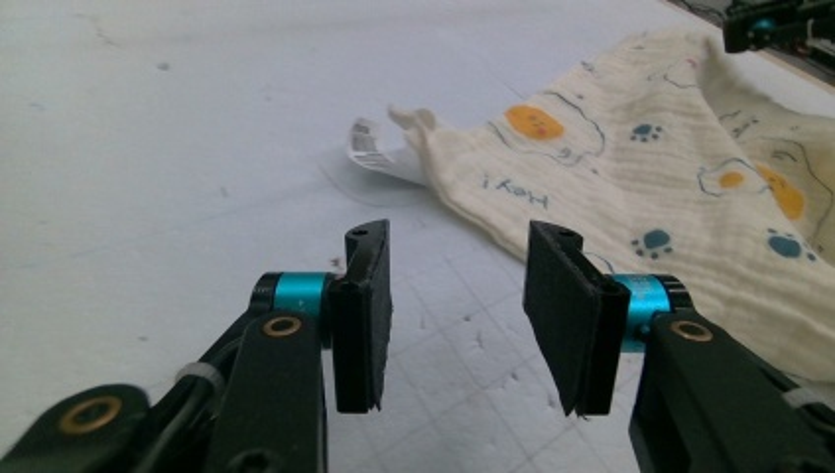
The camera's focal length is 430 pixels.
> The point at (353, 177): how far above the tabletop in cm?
Approx. 0.0 centimeters.
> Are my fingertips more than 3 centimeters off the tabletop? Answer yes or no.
Yes.
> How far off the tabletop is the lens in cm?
Approx. 13.2 centimeters.
